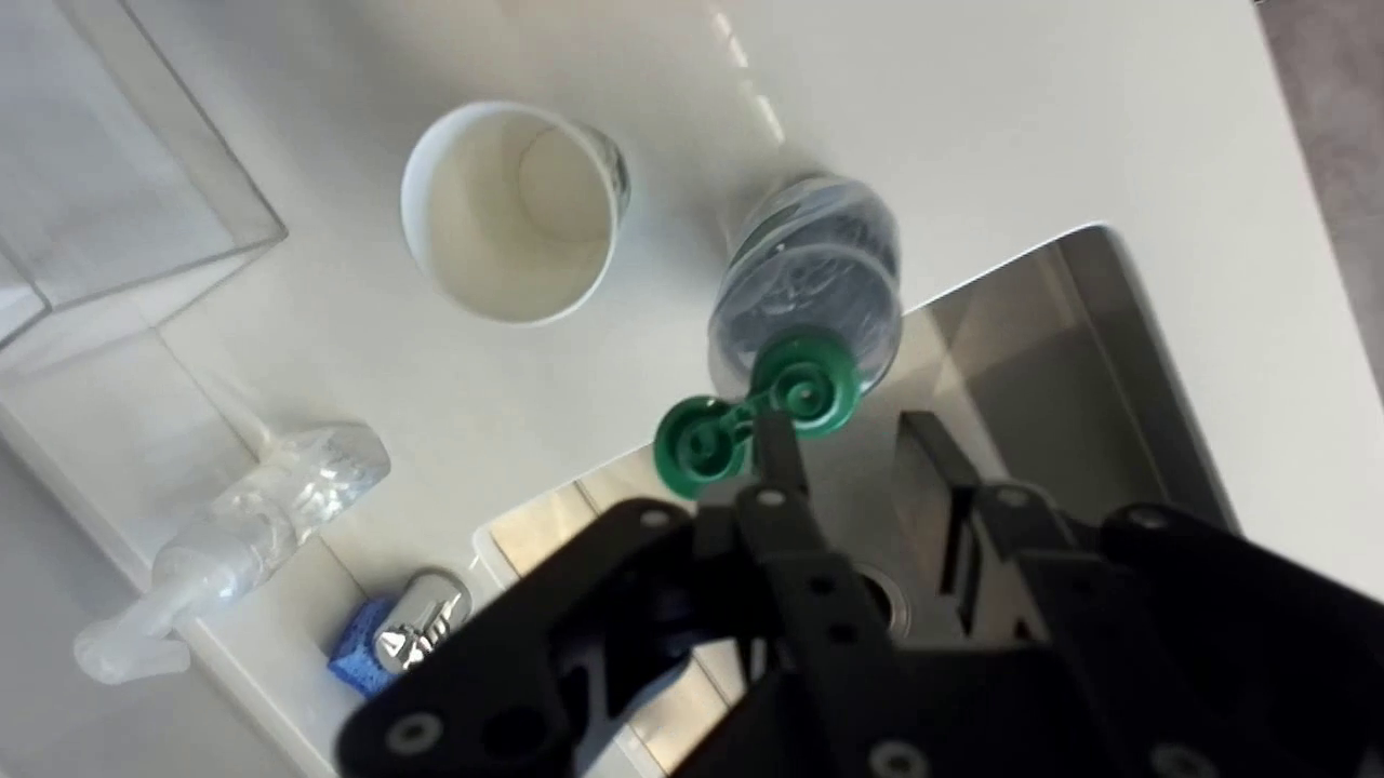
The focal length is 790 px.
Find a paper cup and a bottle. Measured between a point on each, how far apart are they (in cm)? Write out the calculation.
Paper cup: pixel (516, 182), depth ≈ 41.7 cm
Bottle: pixel (324, 466), depth ≈ 46.8 cm
Gap in the image plane ≈ 19.8 cm
Depth gap = 46.8 − 41.7 = 5.1 cm
Distance = √(gap in the image plane² + depth gap²) = √(19.8² + 5.1²) = 20.4 cm
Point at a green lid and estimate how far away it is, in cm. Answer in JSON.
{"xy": [804, 376], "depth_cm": 20.9}
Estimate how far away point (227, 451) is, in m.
0.490
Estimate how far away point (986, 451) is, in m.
0.635
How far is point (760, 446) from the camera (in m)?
0.149
